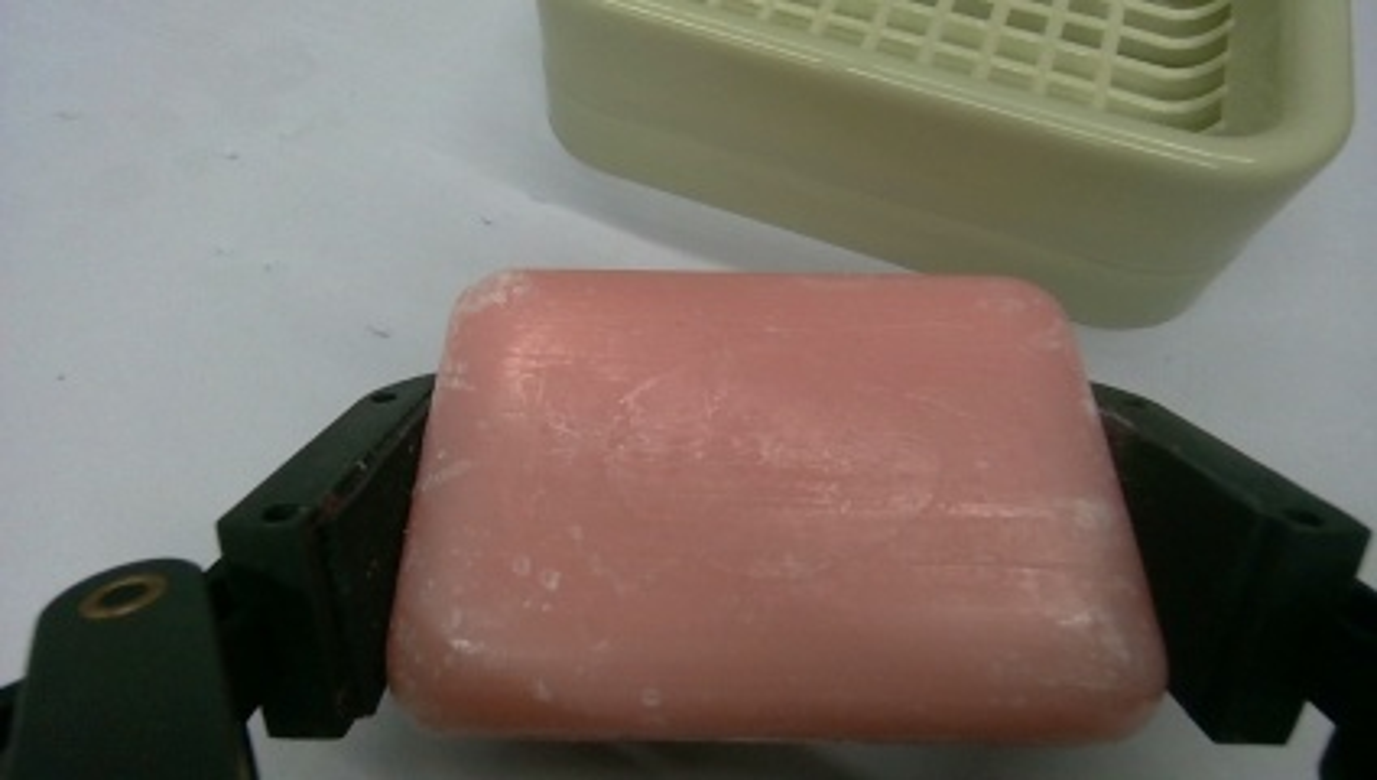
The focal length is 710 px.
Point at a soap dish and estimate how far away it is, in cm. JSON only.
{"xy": [1053, 141], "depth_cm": 9.3}
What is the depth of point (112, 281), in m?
0.119
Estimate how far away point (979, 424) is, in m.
0.072
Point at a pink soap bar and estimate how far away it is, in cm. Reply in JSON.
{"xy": [771, 534], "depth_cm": 6.6}
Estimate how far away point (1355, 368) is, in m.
0.112
